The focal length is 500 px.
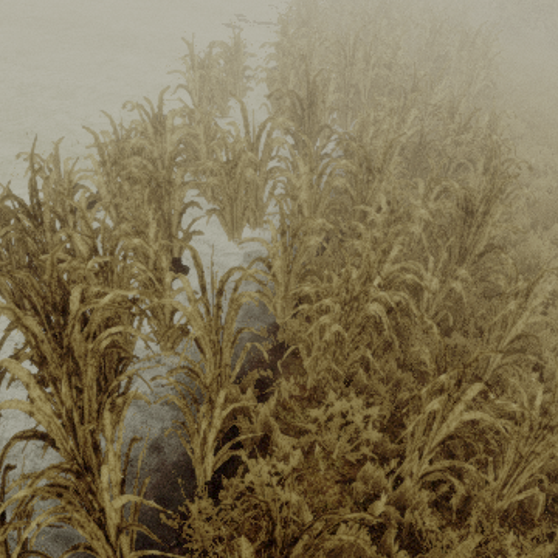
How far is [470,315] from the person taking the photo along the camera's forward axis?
216 inches

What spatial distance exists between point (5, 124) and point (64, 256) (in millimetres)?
6427

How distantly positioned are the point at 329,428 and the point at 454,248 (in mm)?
2357

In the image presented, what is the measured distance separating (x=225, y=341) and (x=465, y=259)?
285 cm

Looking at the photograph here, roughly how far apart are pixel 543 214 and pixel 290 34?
6.03 m

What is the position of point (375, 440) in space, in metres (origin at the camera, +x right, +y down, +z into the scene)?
(0.87, 1.37, 4.45)

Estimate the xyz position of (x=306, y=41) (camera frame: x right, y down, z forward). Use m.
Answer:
(0.59, -5.16, 10.18)

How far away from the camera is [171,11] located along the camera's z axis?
16.5 meters

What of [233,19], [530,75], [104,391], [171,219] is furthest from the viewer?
[233,19]

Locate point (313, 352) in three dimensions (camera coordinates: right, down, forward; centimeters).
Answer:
(35, 64, 464)

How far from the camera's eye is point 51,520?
111 inches

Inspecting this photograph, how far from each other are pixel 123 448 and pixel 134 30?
1347cm

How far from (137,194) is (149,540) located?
127 inches

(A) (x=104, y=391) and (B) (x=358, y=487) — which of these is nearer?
(A) (x=104, y=391)

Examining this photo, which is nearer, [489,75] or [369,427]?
[369,427]

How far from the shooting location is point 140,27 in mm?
14787

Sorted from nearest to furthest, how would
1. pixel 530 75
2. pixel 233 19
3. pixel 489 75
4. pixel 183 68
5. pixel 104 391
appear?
pixel 104 391, pixel 489 75, pixel 183 68, pixel 530 75, pixel 233 19

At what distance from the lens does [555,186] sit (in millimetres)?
8157

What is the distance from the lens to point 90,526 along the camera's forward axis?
3133mm

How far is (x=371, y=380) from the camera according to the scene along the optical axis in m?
4.59

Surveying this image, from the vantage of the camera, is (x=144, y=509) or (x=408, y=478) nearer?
(x=408, y=478)

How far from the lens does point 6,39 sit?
41.5 ft

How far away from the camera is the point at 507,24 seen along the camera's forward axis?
58.1ft
